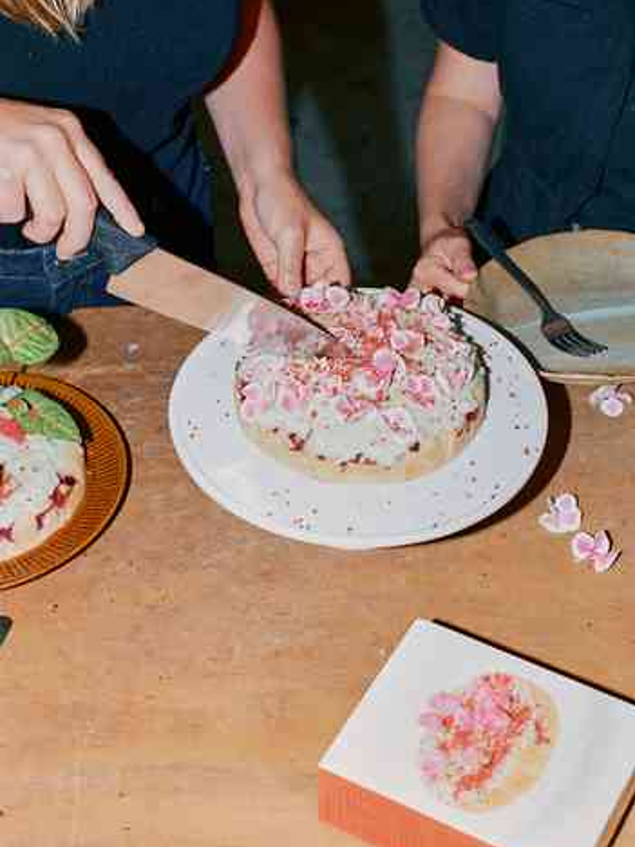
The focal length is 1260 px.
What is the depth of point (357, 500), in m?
1.11
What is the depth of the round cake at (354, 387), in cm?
112.6
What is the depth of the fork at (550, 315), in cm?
130.6
